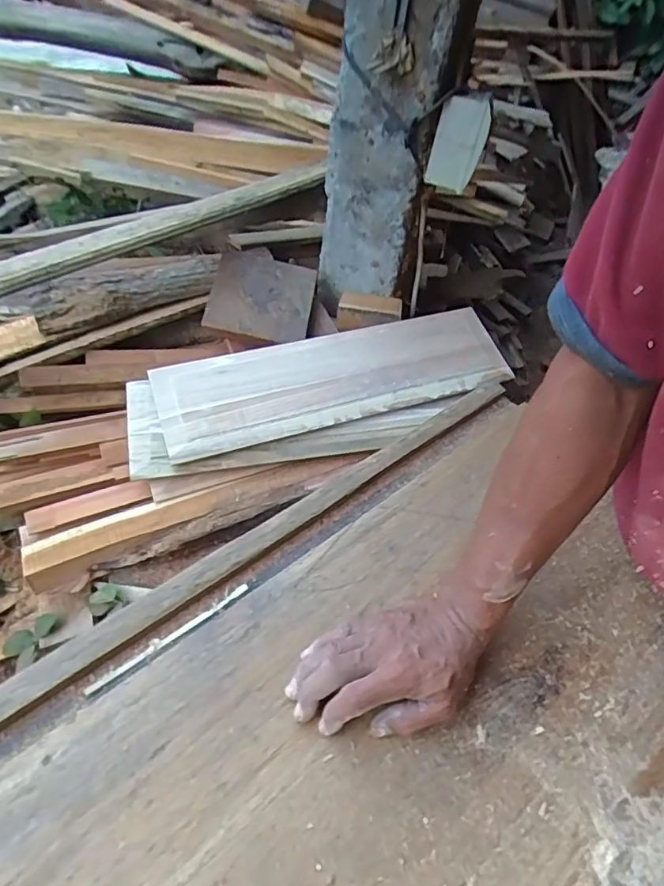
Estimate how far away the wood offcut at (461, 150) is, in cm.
77.4
